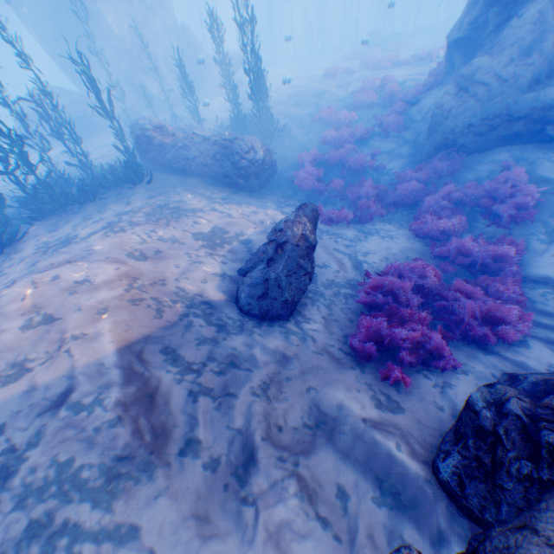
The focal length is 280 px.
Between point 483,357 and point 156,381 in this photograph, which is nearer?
point 156,381

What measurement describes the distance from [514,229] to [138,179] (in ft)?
41.0

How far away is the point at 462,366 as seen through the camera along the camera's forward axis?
4.71 meters

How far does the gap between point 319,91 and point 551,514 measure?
23.2 m

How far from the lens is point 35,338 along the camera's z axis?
3834 mm

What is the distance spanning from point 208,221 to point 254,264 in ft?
9.24

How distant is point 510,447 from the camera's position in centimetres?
255

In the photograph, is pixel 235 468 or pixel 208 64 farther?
pixel 208 64

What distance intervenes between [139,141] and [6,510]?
42.4 ft

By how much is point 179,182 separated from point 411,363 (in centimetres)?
1032

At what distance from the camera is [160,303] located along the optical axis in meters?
4.84

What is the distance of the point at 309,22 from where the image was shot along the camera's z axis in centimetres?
4128

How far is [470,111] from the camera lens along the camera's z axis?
960cm

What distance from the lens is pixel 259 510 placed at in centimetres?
254

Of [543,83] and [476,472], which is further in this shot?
[543,83]

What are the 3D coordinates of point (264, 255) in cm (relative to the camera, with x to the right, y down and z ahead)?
(-26, -44, 569)

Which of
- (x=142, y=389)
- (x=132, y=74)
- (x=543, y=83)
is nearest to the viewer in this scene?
(x=142, y=389)

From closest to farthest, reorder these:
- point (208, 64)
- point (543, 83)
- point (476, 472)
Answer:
point (476, 472) < point (543, 83) < point (208, 64)

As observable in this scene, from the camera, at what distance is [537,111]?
28.2 ft

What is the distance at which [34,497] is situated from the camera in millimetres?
2410

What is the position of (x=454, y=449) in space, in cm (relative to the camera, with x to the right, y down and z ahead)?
(186, 181, 290)

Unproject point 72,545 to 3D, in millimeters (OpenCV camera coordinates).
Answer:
(-1604, 2106, 2170)

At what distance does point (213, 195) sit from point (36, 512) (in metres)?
9.35
